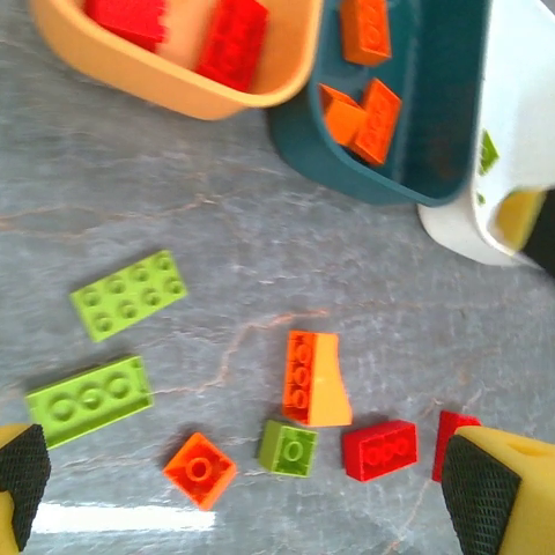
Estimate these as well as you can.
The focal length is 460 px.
Prompt: From the camera's view, does putting your hand on the right side of the orange square near (199,467) and pushing move the orange square near (199,467) toward the small green square near (288,448)?
Response: No.

Prompt: Dragging a cursor across the photo from the right edge to the left edge, which would it pass first, the orange square near (199,467) or the orange wedge near (315,378)?
Response: The orange wedge.

Prompt: Because of the red brick near (382,448), which side of the frame is the risky lane, right or left?
Response: Right.

Prompt: Leave the rightmost of the two items and take the other. Which one gets taken, the red brick near (382,448) or the small green square near (288,448)?
Response: The small green square.

